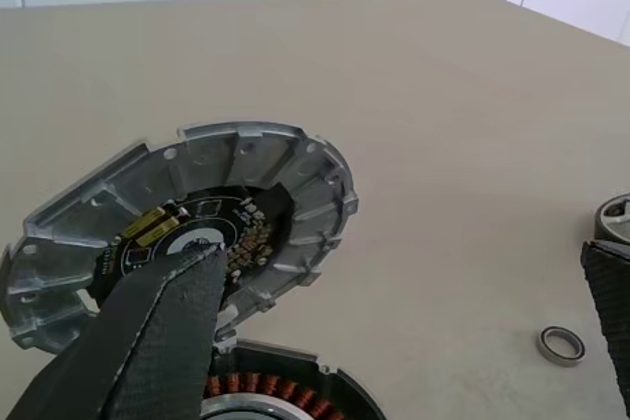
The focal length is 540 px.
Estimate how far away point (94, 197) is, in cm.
10.3
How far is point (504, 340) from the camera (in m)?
0.222
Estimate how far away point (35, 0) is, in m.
0.520
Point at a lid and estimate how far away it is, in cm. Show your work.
Pixel: (263, 189)
Edge pixels: (9, 246), (344, 223)
Apparent span = sqrt((344 - 9)**2 + (246 - 223)**2) = 336 px
Actual span ~ 8.3 cm
Depth = focal length * actual span / apparent span = 540 * 8.3 / 336 = 13.3 cm
